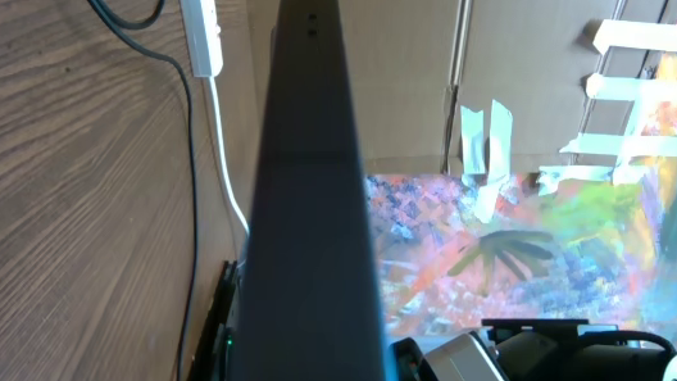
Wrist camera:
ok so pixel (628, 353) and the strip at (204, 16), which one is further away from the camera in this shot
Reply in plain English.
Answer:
The strip at (204, 16), it's more distant.
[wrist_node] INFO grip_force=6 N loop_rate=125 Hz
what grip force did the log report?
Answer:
6 N
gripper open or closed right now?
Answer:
I can't tell from this view, since no pair of fingers or jaws is clearly visible.
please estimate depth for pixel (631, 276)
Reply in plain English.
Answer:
Somewhere near 125.0 centimetres.
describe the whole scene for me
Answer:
A long dark bar runs up the middle of the view, with a brown wood-grain surface on the left that has a black cable and a white cable on it. On the right, a colorful painted sheet is taped to brown cardboard with pale strips of tape. Some black and silver equipment sits along the bottom edge.
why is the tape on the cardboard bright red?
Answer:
It isn't red, it's pale whitish-green.
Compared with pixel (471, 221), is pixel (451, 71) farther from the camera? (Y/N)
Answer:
N
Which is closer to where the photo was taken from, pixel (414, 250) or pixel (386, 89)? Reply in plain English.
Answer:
The closer one is pixel (386, 89).
